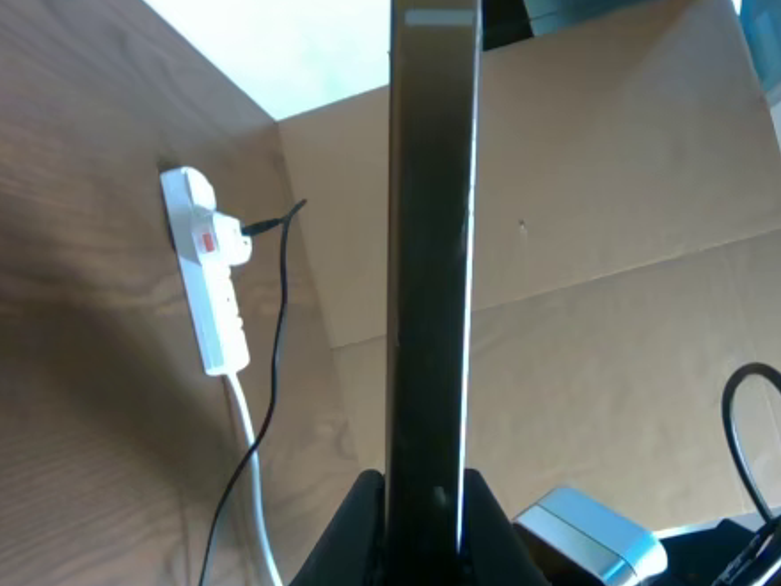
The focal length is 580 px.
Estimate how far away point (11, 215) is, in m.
0.36
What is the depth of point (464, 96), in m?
0.07
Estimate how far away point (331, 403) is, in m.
0.91
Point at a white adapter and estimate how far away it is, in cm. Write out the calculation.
Location: (212, 244)
Edge pixels: (194, 169), (242, 368)
Size in the image = √((242 − 194)² + (368 − 169)²) = 205 px
Actual size ≈ 20.3 cm
Depth = focal length × actual size ÷ size in the image = 580 × 20.3 ÷ 205 = 57.4 cm
